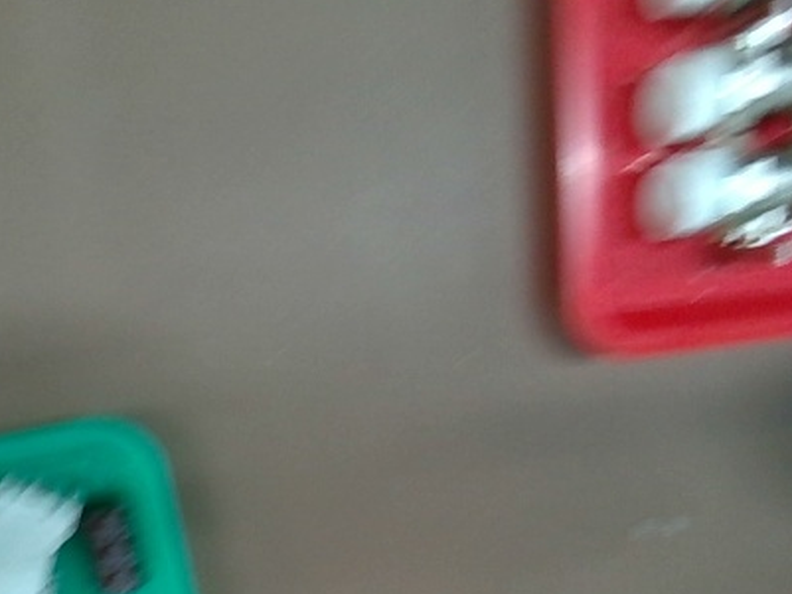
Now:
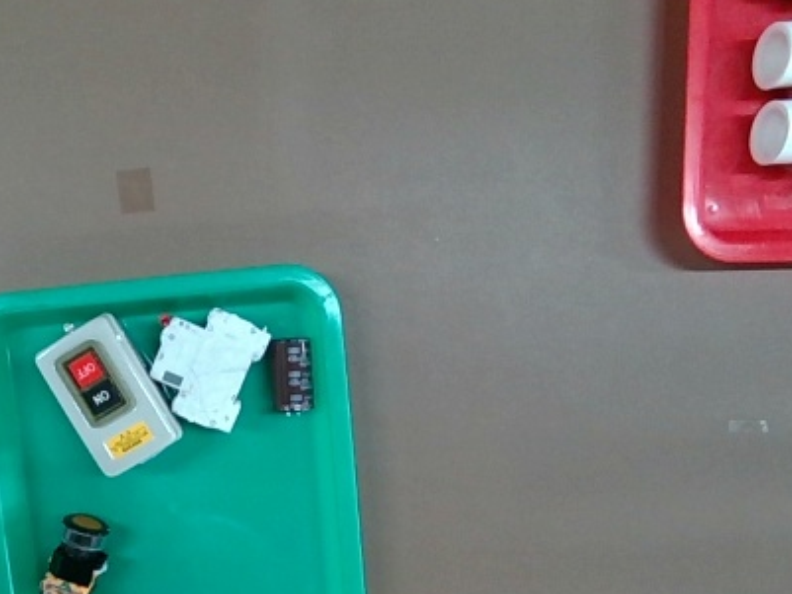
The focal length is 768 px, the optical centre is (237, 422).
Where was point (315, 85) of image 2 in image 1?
[97, 173]
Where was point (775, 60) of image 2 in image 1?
[668, 107]
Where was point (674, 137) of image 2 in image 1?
[555, 200]
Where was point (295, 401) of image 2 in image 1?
[120, 581]
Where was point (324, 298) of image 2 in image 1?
[143, 453]
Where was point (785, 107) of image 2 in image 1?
[682, 168]
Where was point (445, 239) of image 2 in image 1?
[287, 354]
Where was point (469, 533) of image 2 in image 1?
out of view
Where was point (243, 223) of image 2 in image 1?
[27, 361]
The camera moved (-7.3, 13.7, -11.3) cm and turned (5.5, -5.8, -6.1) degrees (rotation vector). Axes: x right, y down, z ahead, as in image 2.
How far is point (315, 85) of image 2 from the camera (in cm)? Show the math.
Same point in image 1: (97, 173)
Lens distortion: small
With the camera's turn undone = (97, 173) rotated by (-5.5, 5.8, 6.1) degrees = (201, 246)
Shift in y = 246 - 85 = 161 px
Pixels from centre = 246 - 422 = -176 px
Depth = (focal length * move down - pixels from centre * move ahead) / shift = (768 * 13.7 - (-176) * (-11.3)) / 161 = (10521.6 - 1988.8) / 161 = 8532.8 / 161 = 53.0 cm
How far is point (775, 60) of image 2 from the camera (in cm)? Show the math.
Same point in image 1: (668, 107)
Lens distortion: small
With the camera's turn undone = (668, 107) rotated by (-5.5, 5.8, 6.1) degrees = (789, 225)
Shift in y = 225 - 60 = 165 px
Pixels from centre = 225 - 422 = -197 px
Depth = (focal length * move down - pixels from centre * move ahead) / shift = (768 * 13.7 - (-197) * (-11.3)) / 165 = (10521.6 - 2226.1) / 165 = 8295.5 / 165 = 50.3 cm
